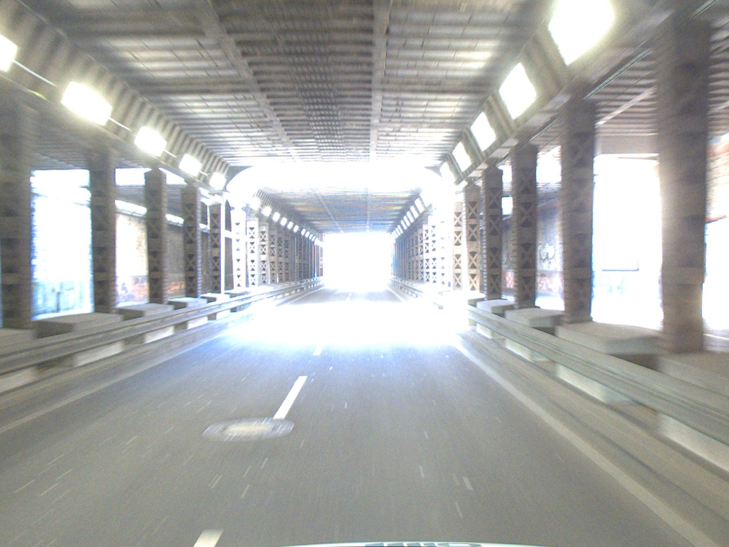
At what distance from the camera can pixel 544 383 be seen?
896cm

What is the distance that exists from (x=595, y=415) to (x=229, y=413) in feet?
12.8

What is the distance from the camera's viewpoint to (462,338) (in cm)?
1611

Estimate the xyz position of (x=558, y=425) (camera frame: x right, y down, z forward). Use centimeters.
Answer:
(200, 149, 755)

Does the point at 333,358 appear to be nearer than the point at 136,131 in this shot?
Yes

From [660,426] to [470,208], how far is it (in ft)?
47.5

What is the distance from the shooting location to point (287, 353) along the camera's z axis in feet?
47.0

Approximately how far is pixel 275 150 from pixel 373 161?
3743mm

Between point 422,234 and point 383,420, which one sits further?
point 422,234

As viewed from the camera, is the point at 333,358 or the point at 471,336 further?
the point at 471,336

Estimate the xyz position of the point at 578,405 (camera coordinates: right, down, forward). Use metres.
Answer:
(2.20, 1.30, 7.51)

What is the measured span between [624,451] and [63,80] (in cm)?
955

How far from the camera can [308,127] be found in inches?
696

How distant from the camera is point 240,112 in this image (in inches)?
619

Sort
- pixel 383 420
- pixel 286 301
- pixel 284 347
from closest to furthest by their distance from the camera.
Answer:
pixel 383 420 < pixel 284 347 < pixel 286 301

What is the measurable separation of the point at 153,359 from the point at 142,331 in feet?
2.88

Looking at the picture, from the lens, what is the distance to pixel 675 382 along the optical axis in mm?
5821

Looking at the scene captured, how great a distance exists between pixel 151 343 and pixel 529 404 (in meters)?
8.51

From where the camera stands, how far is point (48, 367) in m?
10.4

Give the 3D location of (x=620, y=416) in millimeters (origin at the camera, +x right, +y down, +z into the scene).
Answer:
(2419, 1283, 6889)

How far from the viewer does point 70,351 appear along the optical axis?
412 inches

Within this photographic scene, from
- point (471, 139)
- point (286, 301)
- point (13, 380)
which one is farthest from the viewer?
point (286, 301)

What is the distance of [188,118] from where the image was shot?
16.1 m
